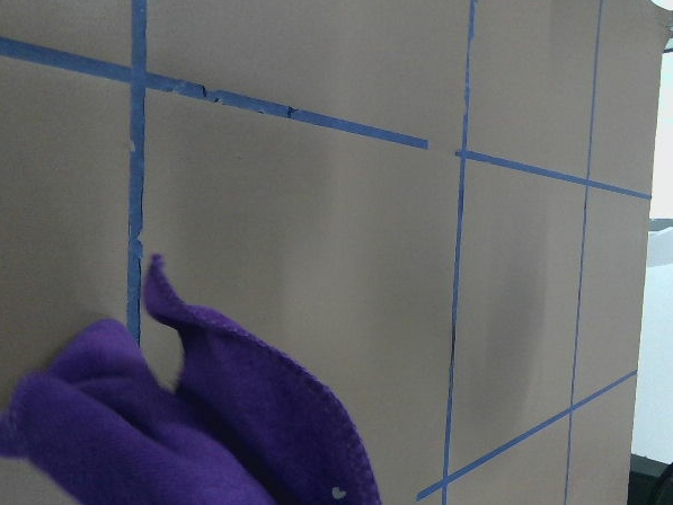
3D dist the point at (514, 223) to the point at (396, 40) = 32.7 centimeters
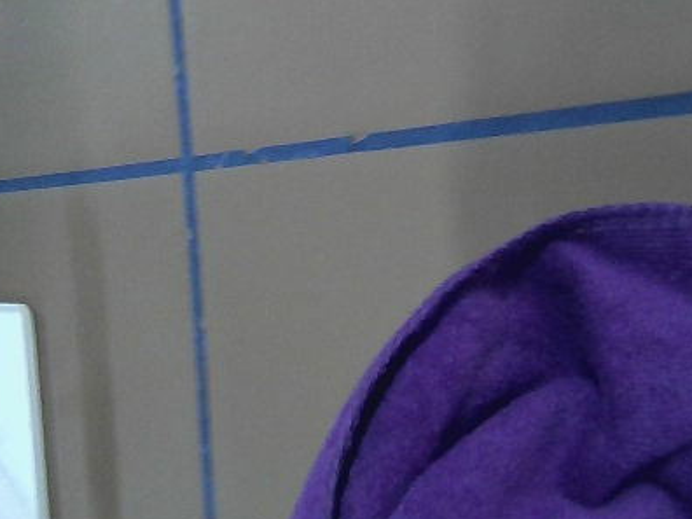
3D dist the point at (79, 339) to the point at (595, 89) = 40.9 centimeters
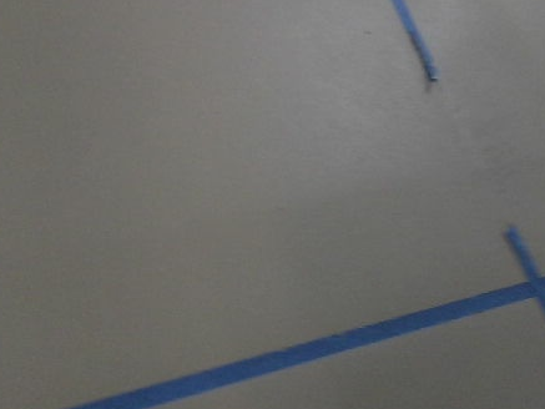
3D dist the point at (61, 109) to the point at (6, 115) = 2.9 centimeters
